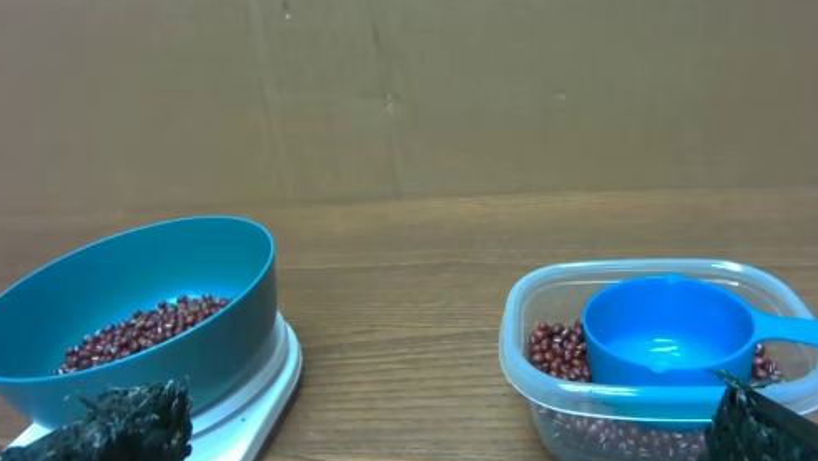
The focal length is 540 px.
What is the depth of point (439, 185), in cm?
64.5
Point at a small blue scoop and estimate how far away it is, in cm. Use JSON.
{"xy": [675, 330], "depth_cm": 32.1}
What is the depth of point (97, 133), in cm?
68.2
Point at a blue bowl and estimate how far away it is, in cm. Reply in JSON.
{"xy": [202, 255], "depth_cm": 39.2}
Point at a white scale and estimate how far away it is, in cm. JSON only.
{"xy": [235, 423], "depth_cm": 31.5}
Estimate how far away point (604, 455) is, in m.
0.273
